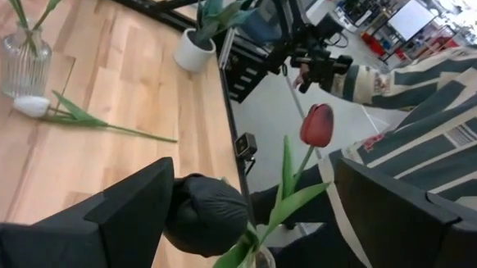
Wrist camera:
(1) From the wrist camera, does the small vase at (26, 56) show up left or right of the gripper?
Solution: left
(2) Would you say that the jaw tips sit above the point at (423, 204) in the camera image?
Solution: yes
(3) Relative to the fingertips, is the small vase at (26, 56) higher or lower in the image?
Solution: higher
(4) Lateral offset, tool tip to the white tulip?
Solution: 12.6in left
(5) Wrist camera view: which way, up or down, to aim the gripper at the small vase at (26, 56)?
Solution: up
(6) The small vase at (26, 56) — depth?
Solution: around 15.2in
